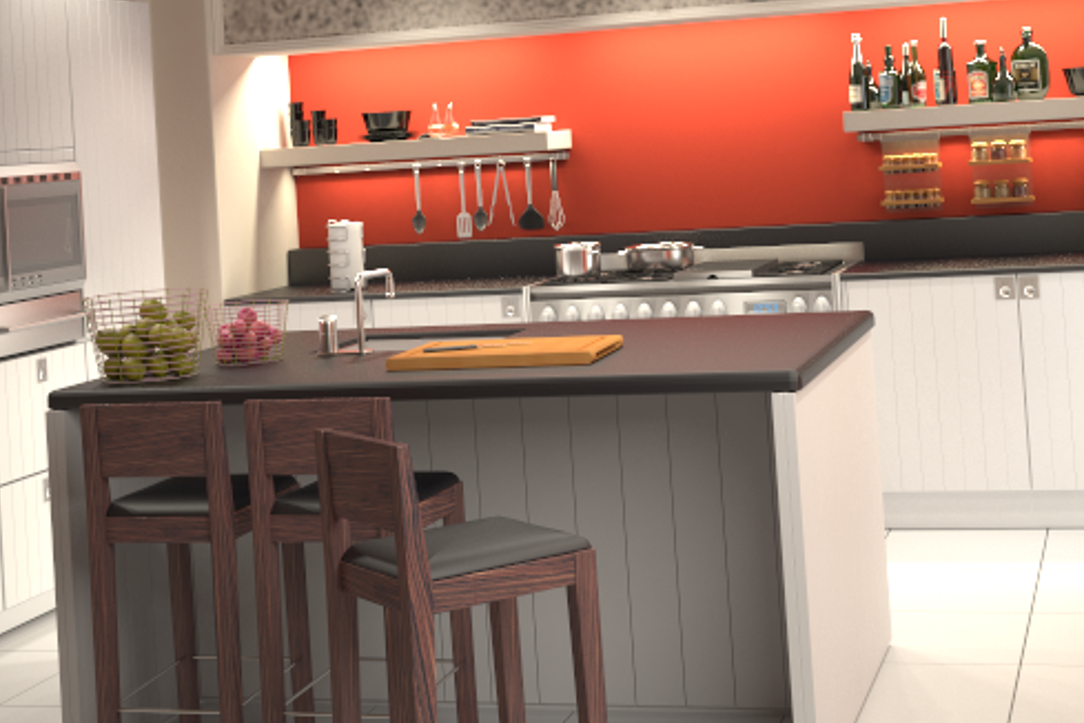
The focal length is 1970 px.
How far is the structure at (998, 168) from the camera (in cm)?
829.4
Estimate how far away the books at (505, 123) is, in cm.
879.6
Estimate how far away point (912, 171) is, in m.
8.334
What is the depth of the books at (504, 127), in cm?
878.0
